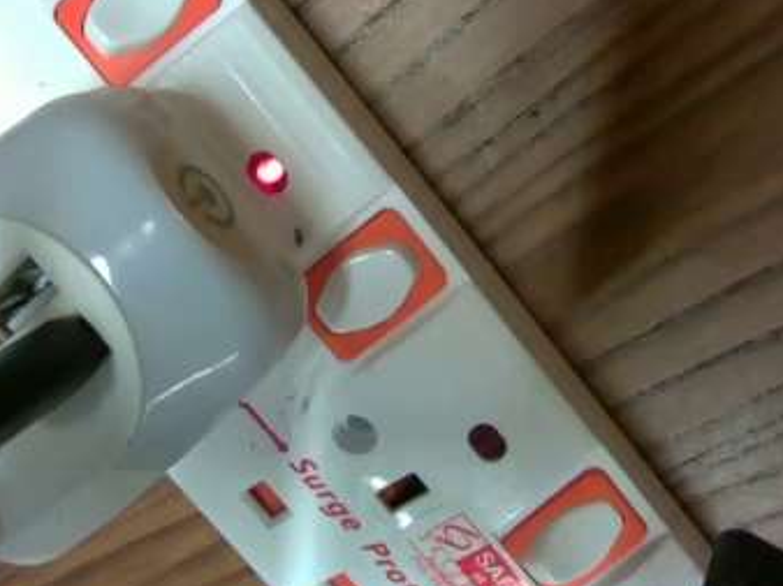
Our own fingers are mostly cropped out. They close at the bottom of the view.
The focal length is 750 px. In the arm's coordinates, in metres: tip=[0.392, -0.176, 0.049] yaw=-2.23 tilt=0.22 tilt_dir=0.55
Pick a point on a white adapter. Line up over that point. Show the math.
White adapter: at (84, 223)
Spot straight below the gripper: (383, 438)
Gap right in the image ≈ -0.031 m
Gap up in the image ≈ 0.043 m
Image right, in the arm's axes = (cos(yaw), sin(yaw)) = (cos(-2.23), sin(-2.23)) = (-0.612, -0.790)
Image up, in the arm's axes = (-sin(yaw), cos(yaw)) = (0.790, -0.612)
Move = gap right · image right + gap up · image up = -0.031 · (-0.612, -0.790) + 0.043 · (0.790, -0.612) = (0.053, -0.002) m
New position = tip + move = (0.392, -0.176) + (0.053, -0.002) = (0.445, -0.178) m
Distance to move = √(0.053² + (-0.002)²) = 0.053 m
Already lined up (within 0.02 m)? 0.053 ≥ 0.02, so no
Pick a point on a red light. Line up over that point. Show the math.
Red light: at (265, 167)
Spot straight below the gripper: (383, 438)
Gap right in the image ≈ -0.019 m
Gap up in the image ≈ 0.043 m
Image right, in the arm's axes = (cos(yaw), sin(yaw)) = (cos(-2.23), sin(-2.23)) = (-0.612, -0.790)
Image up, in the arm's axes = (-sin(yaw), cos(yaw)) = (0.790, -0.612)
Move = gap right · image right + gap up · image up = -0.019 · (-0.612, -0.790) + 0.043 · (0.790, -0.612) = (0.046, -0.011) m
New position = tip + move = (0.392, -0.176) + (0.046, -0.011) = (0.438, -0.187) m
Distance to move = √(0.046² + (-0.011)²) = 0.047 m
Already lined up (within 0.02 m)? 0.047 ≥ 0.02, so no
